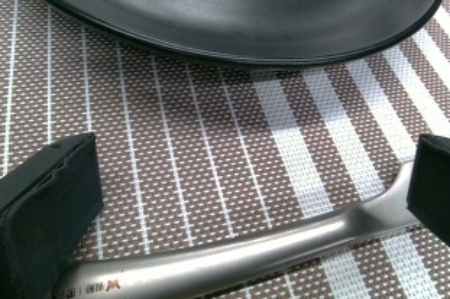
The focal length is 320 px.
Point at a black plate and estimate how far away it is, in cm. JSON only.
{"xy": [223, 3], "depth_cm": 13.9}
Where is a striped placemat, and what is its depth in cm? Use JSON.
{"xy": [194, 133], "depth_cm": 11.2}
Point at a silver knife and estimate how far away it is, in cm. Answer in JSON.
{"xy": [266, 249], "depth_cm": 9.2}
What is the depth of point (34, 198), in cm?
5.8
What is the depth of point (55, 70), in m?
0.117
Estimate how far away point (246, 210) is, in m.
0.101
